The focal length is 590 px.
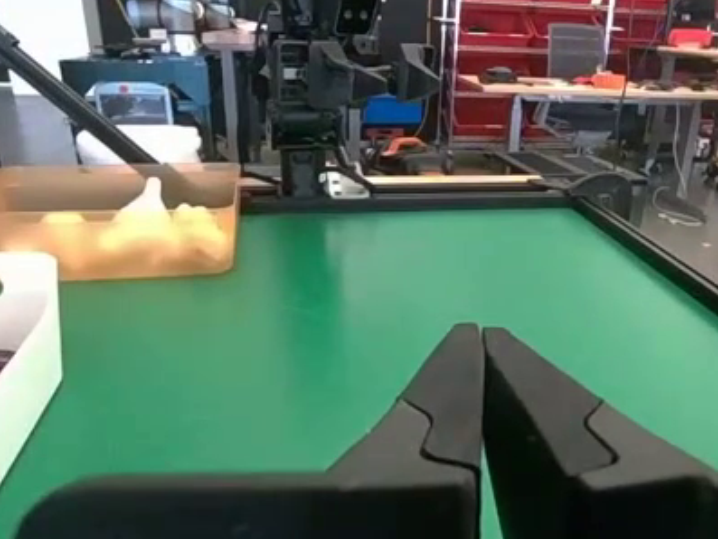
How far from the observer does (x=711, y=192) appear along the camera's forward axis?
366.5 cm

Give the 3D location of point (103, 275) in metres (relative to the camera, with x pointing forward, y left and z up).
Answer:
(0.563, 0.229, -0.005)

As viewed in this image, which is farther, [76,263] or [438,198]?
[438,198]

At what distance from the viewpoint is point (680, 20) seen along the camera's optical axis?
3805 millimetres

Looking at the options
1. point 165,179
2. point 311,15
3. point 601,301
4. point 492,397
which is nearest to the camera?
point 492,397

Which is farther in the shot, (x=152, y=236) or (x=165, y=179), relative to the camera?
(x=165, y=179)

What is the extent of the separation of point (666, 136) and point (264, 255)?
147.01 inches

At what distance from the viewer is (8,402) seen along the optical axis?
0.329m

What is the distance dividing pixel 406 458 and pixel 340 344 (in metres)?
0.397

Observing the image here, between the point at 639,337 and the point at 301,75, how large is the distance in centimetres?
37.4

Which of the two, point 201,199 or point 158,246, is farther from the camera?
point 201,199

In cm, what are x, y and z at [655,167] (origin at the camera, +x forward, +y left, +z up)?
(363.3, -195.0, 67.1)

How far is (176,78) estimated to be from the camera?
103.28 inches

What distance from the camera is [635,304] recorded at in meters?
0.511

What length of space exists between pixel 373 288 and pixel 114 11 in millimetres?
3983

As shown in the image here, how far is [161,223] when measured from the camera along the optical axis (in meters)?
0.554

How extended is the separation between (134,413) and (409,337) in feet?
0.654

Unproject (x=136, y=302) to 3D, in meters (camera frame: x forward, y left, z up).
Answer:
(0.524, 0.186, -0.028)

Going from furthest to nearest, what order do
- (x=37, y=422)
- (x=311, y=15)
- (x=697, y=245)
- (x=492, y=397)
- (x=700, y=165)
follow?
(x=700, y=165)
(x=697, y=245)
(x=311, y=15)
(x=37, y=422)
(x=492, y=397)

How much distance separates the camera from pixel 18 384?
0.344m

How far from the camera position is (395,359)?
436 mm

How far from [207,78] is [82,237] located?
2253 mm

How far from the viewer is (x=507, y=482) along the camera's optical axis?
0.272ft
